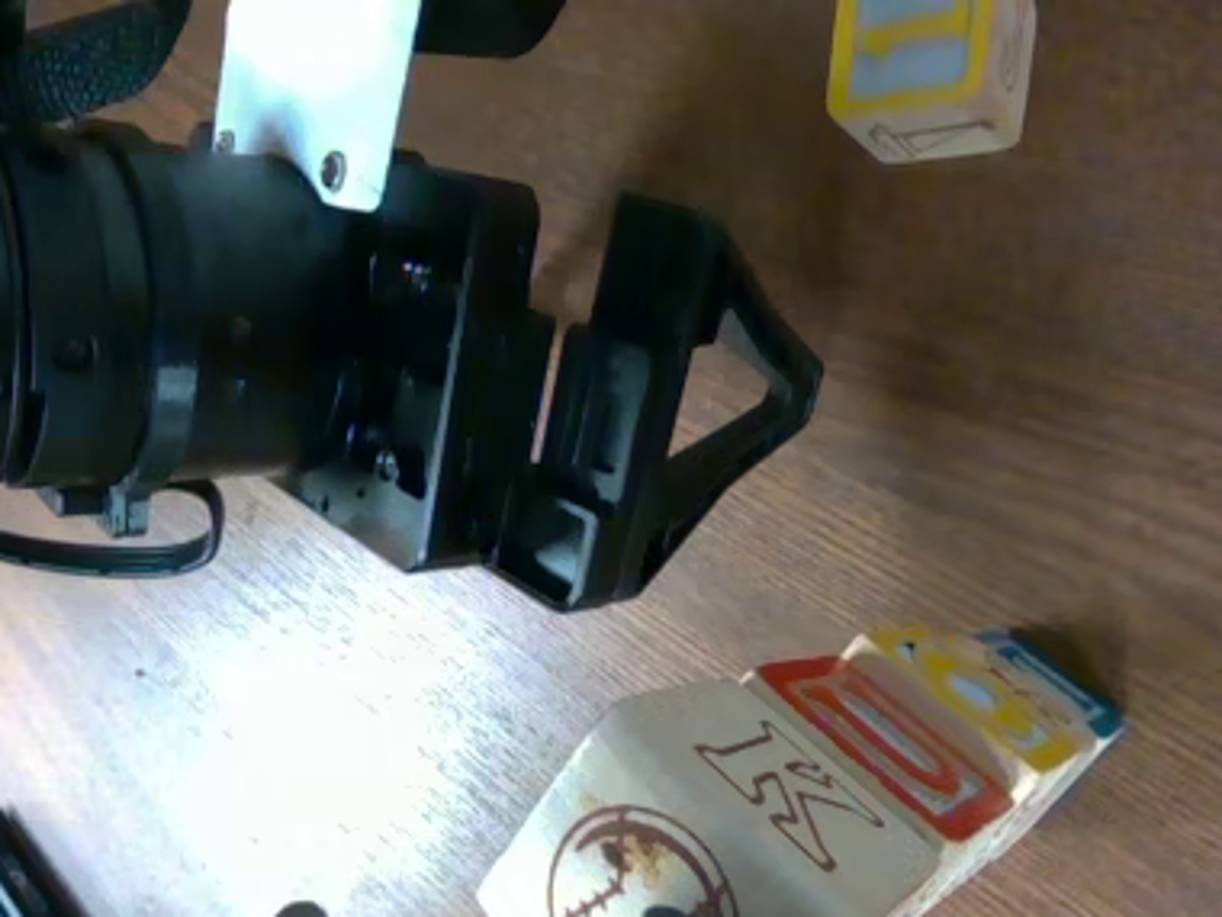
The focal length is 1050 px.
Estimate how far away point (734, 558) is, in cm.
25.7
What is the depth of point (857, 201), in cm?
23.7
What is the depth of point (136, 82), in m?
0.146
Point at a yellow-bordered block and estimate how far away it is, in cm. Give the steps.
Position in the image: (930, 62)
Opposite edges: (831, 82), (1027, 82)
Size in the image = 1027 - 831 = 196 px
True size ≈ 3.9 cm
Distance from the camera = focal length × true size / size in the image = 1050 × 3.9 / 196 = 20.9 cm
